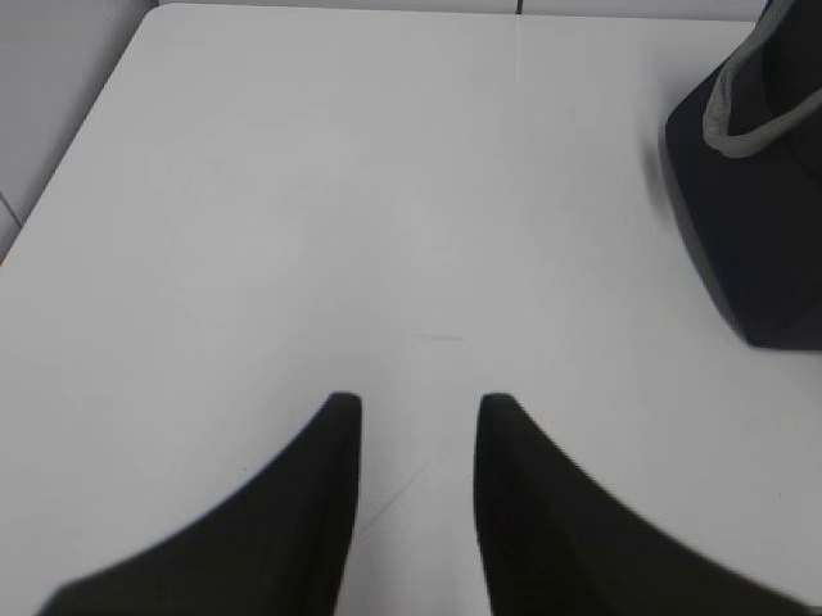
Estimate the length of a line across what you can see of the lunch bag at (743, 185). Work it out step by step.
True span ~ 20.8 cm
Opposite edges: (743, 42), (743, 338)
Span in the image = 338 - 42 = 296 px
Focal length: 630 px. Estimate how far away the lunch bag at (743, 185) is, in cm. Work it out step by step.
Depth = focal length * true span / span in the image = 630 * 20.8 / 296 = 44.3 cm
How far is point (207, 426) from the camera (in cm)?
39.0
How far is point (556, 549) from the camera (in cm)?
6.9
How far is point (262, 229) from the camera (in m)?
0.496
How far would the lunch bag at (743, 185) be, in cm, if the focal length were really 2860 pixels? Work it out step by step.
Depth = focal length * true span / span in the image = 2860 * 20.8 / 296 = 201.0 cm
